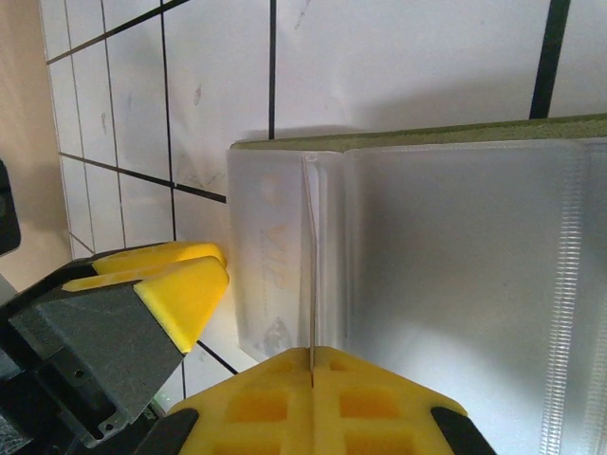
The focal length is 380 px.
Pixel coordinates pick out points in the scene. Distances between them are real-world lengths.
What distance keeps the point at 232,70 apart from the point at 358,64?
7.3 centimetres

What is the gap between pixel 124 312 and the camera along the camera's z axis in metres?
0.14

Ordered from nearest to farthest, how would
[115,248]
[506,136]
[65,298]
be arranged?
[506,136] → [65,298] → [115,248]

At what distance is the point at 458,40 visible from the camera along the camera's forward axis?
9.7cm

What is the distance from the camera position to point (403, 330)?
11.2cm

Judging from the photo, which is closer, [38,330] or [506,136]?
[506,136]

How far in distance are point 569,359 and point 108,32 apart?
0.33 m

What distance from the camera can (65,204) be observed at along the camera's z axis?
462 mm

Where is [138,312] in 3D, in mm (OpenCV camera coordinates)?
(-62, 31, 141)

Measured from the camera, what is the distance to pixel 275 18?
14.5 cm

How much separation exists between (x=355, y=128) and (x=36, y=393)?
0.499 ft

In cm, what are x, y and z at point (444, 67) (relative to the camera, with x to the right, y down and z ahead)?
(3.8, -4.5, 10.1)

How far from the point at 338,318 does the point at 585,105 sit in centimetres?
8.9

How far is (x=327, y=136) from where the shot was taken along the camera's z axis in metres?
0.14

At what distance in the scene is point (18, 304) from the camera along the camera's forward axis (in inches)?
5.84

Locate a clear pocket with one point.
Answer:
(274, 247)

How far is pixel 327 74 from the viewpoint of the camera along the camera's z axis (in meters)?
0.13

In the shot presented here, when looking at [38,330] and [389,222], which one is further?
[38,330]
